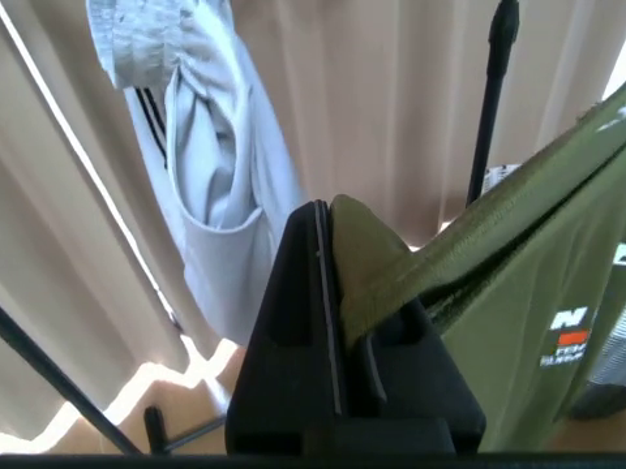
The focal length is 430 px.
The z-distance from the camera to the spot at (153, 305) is 935 mm.
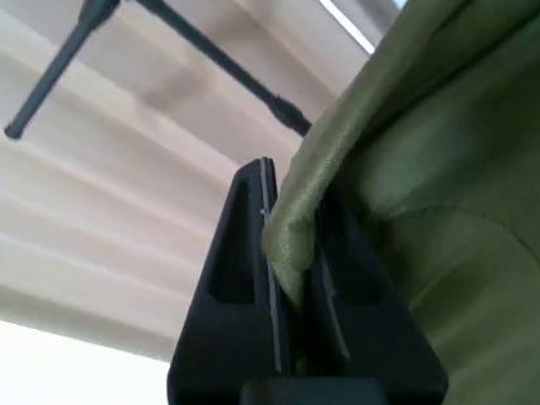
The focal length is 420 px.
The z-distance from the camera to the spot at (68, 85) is 831 mm.
